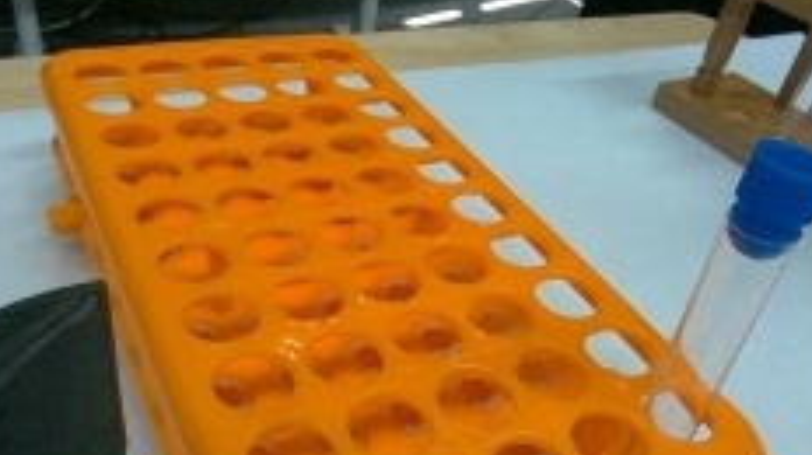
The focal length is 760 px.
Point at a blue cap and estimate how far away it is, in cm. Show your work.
Location: (789, 183)
Endpoints: (753, 252), (804, 149)
Size in pixels = sqrt((804 - 753)^2 + (252 - 149)^2) = 115 px
True size ≈ 2.1 cm
Depth = focal length * true size / size in pixels = 760 * 2.1 / 115 = 13.9 cm
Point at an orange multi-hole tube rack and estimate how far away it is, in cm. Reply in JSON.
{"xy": [390, 358], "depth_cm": 18.2}
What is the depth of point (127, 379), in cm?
22.8
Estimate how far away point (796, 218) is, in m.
0.14
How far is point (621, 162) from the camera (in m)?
0.38
